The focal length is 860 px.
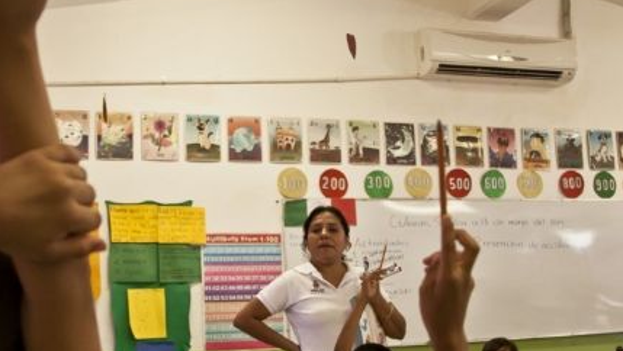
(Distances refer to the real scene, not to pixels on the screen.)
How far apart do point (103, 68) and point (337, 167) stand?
1.51m

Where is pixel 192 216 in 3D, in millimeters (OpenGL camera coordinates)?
(-678, -235, -4833)

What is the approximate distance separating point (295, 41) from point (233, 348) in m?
1.88

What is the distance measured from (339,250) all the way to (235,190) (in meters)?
1.56

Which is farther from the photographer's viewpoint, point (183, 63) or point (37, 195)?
point (183, 63)

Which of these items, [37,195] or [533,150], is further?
[533,150]

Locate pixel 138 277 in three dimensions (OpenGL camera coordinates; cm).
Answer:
(-95, -56, -467)

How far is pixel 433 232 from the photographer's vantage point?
5427 millimetres

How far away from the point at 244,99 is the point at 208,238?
33.9 inches

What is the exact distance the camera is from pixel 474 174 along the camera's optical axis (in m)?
5.61

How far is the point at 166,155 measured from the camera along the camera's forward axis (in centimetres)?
485

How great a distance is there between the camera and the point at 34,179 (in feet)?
1.61

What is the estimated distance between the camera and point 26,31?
1.76 ft

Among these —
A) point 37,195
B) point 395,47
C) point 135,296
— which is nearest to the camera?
point 37,195

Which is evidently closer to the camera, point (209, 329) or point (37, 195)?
point (37, 195)

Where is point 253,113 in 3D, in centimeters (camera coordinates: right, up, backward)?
(-35, 37, -508)

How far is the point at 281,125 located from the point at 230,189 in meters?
0.51

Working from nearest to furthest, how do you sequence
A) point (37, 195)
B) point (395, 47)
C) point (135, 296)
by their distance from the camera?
1. point (37, 195)
2. point (135, 296)
3. point (395, 47)

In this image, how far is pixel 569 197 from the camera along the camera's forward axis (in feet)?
19.1

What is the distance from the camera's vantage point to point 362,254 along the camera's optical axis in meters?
5.15

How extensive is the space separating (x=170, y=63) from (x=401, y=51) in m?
1.51

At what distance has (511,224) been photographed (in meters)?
5.59

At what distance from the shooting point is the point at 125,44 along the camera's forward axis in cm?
485
